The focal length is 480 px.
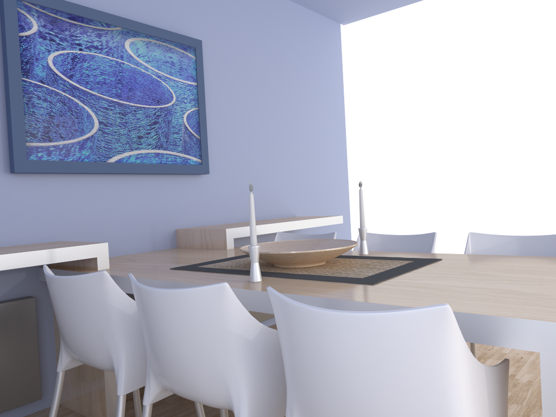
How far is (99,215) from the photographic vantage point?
2.71 metres

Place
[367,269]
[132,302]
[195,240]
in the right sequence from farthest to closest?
[195,240] → [367,269] → [132,302]

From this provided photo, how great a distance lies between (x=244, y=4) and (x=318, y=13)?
1025 millimetres

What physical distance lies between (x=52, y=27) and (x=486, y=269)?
2329mm

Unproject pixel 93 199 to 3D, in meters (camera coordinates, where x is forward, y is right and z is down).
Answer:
(2.68, -1.03, -0.05)

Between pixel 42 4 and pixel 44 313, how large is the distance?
1564 mm

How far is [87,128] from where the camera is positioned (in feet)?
8.50

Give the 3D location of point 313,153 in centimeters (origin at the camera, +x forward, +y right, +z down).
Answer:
(435, 32, -50)

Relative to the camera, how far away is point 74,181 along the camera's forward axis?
2600 millimetres

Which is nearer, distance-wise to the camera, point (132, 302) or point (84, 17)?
point (132, 302)

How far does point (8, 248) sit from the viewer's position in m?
2.17

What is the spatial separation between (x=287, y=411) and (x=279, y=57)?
3324mm

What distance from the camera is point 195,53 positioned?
3.20 m

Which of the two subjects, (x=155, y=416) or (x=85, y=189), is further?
(x=85, y=189)

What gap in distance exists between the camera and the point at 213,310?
126 cm

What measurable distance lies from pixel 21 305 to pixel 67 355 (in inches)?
22.7

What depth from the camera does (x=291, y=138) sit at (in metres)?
4.10

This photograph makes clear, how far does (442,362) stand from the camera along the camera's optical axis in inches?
35.3

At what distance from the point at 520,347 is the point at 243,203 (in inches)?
107

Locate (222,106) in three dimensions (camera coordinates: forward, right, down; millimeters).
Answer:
(3476, -402, -735)

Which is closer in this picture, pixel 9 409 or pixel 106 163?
pixel 9 409

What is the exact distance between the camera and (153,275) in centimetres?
196

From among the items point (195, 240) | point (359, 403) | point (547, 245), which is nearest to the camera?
point (359, 403)
